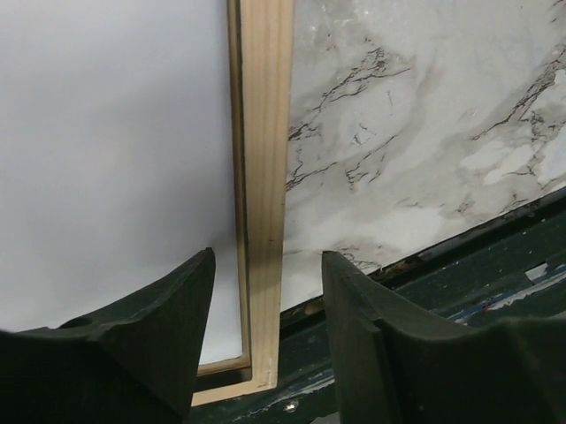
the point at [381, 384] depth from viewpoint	71 millimeters
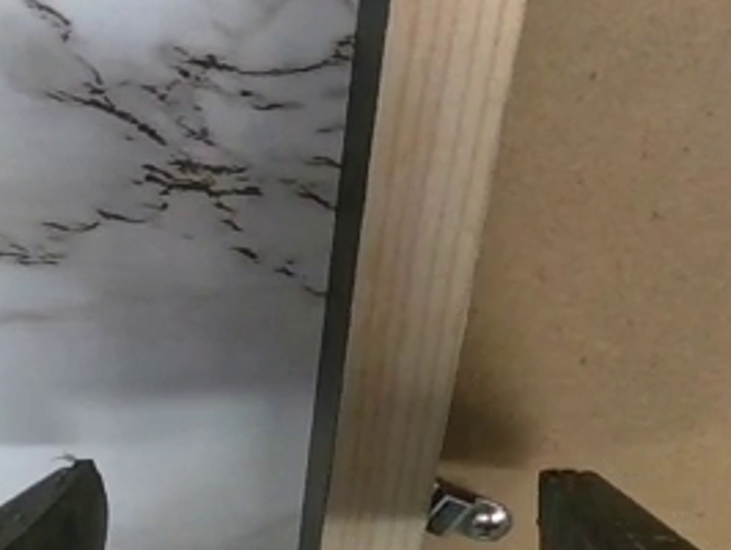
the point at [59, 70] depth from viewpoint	132 millimeters
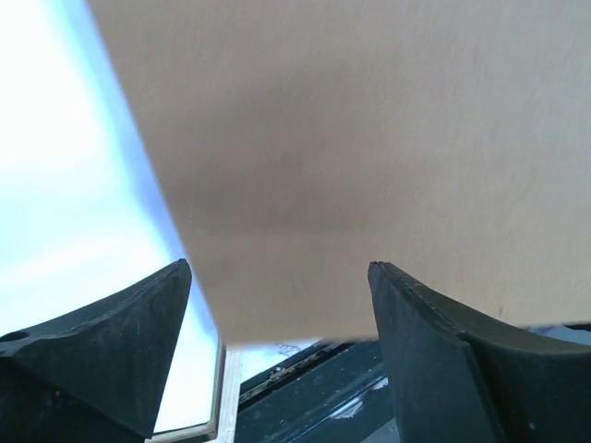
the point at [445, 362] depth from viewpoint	80 millimeters
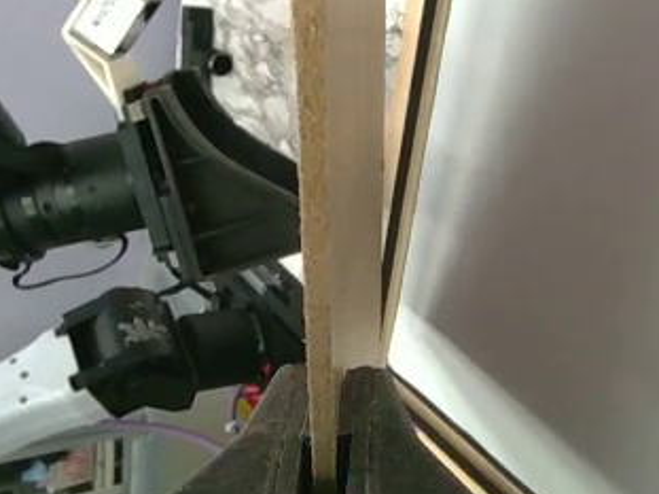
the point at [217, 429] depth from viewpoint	796 millimeters
